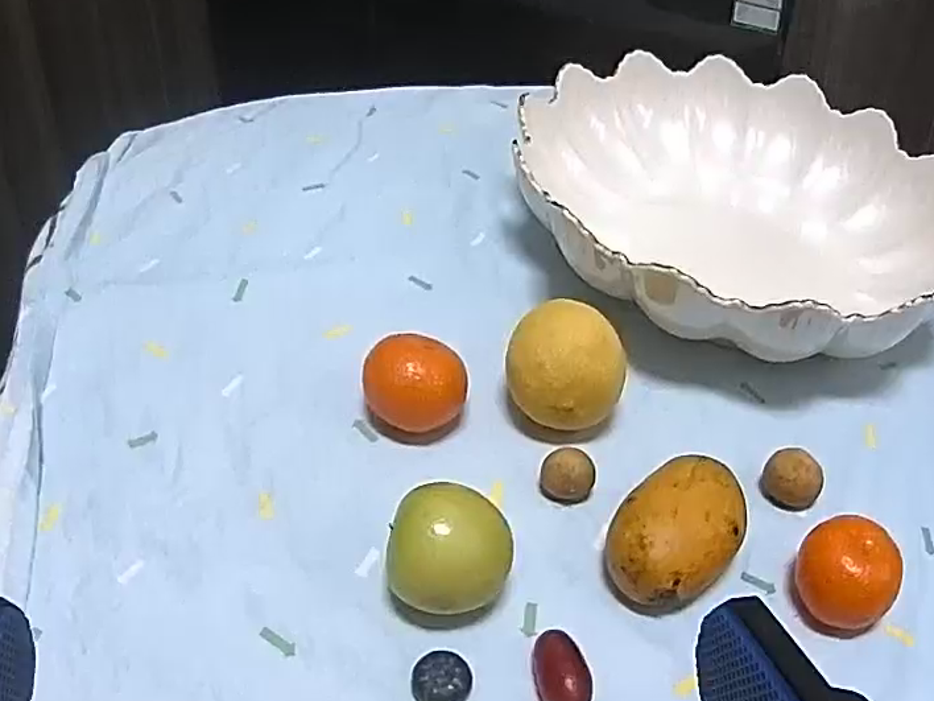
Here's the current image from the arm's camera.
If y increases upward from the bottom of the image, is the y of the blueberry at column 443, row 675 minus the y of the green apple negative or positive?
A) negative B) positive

A) negative

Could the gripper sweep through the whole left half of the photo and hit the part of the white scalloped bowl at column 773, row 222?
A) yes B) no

B) no

